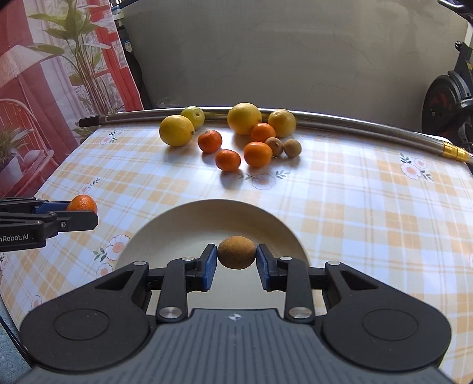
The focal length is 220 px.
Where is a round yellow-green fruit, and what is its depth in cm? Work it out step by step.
Location: (281, 120)
Edge pixels: (275, 110), (290, 134)
Span in pixels = √((290 - 275)² + (134 - 110)²) = 28 px
Real span ≈ 4.5 cm
Distance from the camera = focal length × real span / span in pixels = 220 × 4.5 / 28 = 35.4 cm
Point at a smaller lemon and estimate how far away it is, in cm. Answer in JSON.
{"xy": [194, 113], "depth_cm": 38.6}
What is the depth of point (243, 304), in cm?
18.3
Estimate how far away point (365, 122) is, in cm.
32.2
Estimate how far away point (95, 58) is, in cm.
65.8
